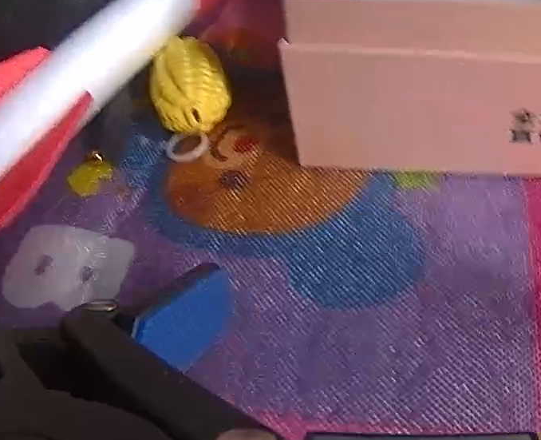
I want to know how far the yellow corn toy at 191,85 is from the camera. 21.8 cm
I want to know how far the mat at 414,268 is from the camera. 18.0 cm
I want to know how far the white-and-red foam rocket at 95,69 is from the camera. 20.9 cm
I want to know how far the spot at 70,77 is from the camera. 20.2 cm
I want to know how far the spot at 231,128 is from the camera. 24.2 cm
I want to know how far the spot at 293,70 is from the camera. 18.9 cm
